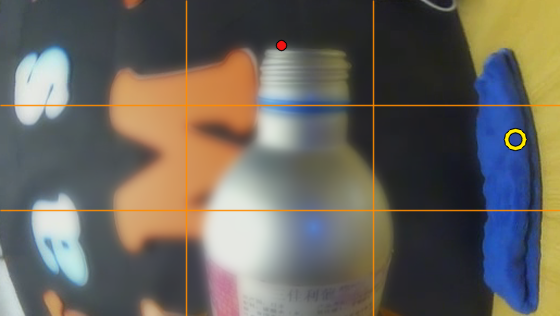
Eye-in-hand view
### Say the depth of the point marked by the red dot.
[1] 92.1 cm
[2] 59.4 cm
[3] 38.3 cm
[2]

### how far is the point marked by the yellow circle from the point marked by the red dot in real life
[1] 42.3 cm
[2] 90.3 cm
[1]

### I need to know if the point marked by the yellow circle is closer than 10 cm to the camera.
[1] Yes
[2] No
[2]

